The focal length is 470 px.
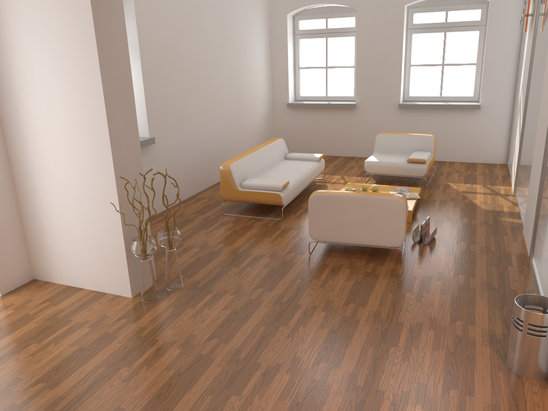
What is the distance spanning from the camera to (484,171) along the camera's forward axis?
7.66 metres

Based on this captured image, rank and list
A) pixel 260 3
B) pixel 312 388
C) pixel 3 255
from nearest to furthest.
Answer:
pixel 312 388 → pixel 3 255 → pixel 260 3

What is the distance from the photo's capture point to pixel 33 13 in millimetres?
3521

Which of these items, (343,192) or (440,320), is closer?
(440,320)

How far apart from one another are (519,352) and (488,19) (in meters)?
6.37

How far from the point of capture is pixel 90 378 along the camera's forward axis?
3017 millimetres

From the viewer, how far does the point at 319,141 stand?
9219mm

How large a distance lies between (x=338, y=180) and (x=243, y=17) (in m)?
3.16

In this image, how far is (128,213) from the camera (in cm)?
388

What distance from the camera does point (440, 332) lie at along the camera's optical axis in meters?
3.38

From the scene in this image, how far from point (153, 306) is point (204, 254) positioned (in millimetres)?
1064

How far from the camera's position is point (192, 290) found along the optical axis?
162 inches

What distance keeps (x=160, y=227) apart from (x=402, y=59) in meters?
5.20

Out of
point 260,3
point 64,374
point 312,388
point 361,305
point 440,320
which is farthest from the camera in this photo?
point 260,3

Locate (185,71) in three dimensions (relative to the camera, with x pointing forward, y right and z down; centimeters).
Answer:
(645, -120, -182)

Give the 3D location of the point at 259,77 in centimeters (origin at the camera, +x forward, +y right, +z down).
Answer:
(867, -27, -233)

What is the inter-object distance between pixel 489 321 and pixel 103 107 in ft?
10.7

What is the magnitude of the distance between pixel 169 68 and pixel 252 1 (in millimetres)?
2873

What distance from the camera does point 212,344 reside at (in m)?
3.32

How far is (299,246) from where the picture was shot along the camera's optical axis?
4.95m

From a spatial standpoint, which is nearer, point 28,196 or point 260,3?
point 28,196

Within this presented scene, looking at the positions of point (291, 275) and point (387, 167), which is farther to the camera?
point (387, 167)

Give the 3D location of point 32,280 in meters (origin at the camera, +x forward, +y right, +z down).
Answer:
(4.40, -2.24, 0.69)
